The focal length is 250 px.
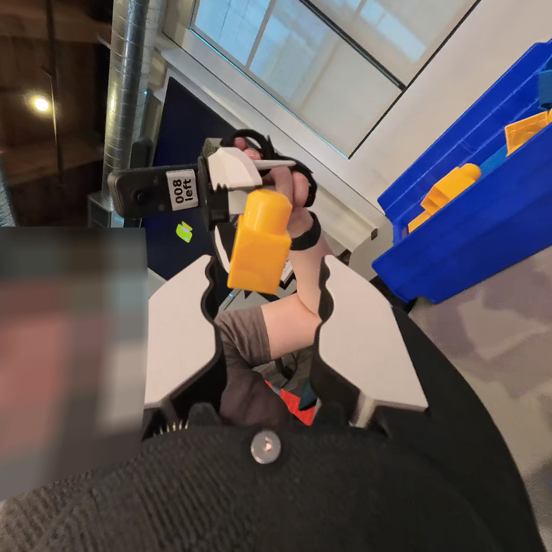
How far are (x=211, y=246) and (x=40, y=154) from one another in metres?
2.230

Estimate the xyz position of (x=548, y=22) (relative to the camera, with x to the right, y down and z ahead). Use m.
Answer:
(1.821, -1.699, 1.692)

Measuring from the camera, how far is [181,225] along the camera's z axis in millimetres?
1905

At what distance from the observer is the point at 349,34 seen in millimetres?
2089

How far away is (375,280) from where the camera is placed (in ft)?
1.493

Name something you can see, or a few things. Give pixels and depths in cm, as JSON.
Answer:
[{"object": "blue bin", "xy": [457, 231], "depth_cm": 25.3}]

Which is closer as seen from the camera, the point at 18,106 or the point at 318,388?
the point at 318,388

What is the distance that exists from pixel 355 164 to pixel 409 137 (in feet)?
1.663

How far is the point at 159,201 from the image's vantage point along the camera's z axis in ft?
0.808

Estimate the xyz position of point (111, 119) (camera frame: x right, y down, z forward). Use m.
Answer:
(-1.615, -1.541, 2.396)

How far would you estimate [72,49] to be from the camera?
87.48 inches

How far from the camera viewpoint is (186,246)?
2.015m

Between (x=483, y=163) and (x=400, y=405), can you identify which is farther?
(x=483, y=163)

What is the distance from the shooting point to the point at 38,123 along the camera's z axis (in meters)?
2.409

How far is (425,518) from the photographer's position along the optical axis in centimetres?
4.3

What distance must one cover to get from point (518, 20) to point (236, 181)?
2861 millimetres

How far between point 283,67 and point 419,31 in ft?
3.735

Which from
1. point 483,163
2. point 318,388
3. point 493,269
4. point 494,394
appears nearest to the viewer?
point 318,388
